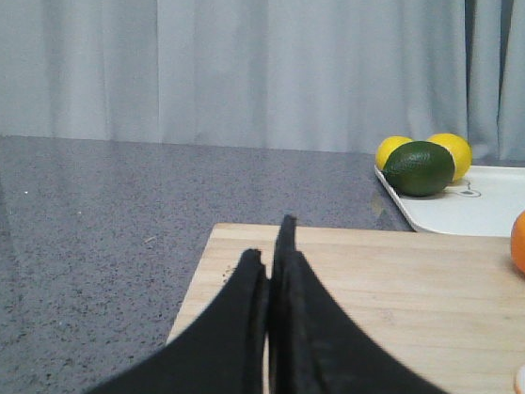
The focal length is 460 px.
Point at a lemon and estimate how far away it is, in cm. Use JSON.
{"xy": [459, 148], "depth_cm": 59.8}
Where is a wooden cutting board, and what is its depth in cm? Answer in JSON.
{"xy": [444, 302], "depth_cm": 30.4}
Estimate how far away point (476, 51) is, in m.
0.739
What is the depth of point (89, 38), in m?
0.737
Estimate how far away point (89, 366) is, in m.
0.255
